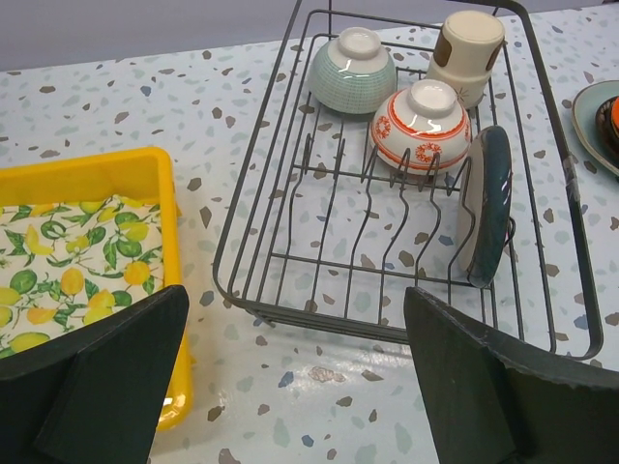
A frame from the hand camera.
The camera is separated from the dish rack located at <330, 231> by 39 cm.
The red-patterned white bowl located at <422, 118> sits 29 cm from the gripper's fingertips.
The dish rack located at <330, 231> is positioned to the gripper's right.
